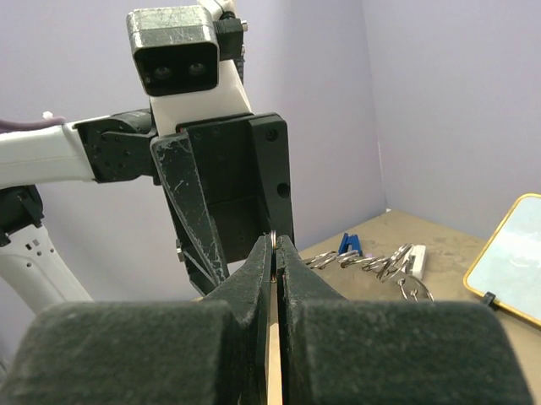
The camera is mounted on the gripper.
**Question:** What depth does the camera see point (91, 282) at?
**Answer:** 721 mm

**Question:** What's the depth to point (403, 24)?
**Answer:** 747 mm

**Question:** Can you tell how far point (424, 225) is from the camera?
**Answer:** 865 mm

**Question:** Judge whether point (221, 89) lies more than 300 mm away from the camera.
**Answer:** no

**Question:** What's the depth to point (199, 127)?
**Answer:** 190 mm

